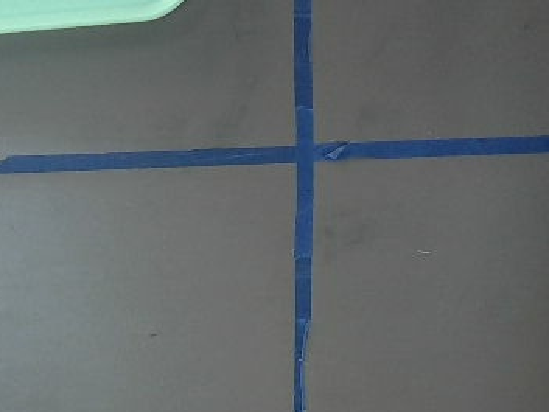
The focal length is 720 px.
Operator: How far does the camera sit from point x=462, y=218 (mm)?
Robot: around 447mm
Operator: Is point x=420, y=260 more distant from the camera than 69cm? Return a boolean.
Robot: false
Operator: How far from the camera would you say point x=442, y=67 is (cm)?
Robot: around 42.8cm
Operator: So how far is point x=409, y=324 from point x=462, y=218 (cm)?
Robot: around 7.2cm
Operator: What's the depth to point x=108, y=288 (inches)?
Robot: around 17.0in
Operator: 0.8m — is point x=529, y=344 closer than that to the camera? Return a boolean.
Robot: true
